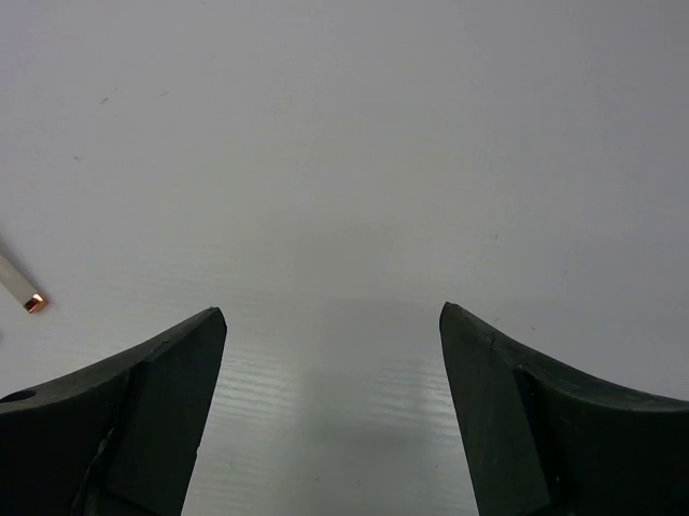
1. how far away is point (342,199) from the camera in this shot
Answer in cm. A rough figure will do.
Roughly 26 cm
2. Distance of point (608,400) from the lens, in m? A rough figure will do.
Roughly 0.07 m
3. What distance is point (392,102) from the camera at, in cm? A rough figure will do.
Roughly 29 cm
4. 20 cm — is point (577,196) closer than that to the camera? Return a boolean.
False
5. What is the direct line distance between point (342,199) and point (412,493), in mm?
Roughly 164 mm
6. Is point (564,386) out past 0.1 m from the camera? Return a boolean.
False
